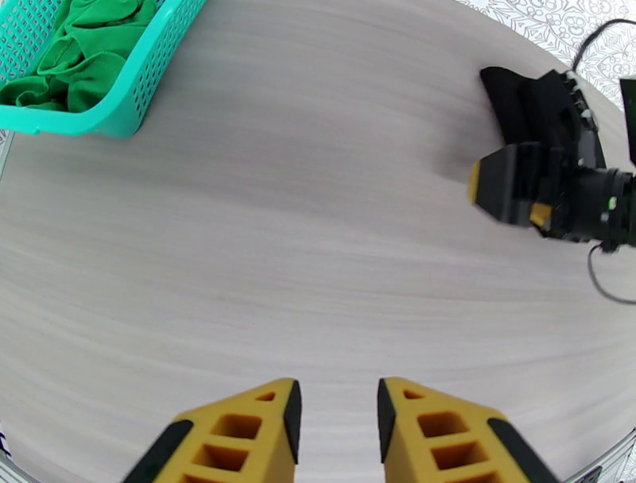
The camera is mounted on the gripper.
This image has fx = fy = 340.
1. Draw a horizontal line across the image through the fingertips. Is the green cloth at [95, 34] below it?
No
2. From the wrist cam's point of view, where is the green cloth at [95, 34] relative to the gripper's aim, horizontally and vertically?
192 millimetres left / 150 millimetres up
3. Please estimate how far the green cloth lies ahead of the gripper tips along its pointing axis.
Approximately 175 millimetres
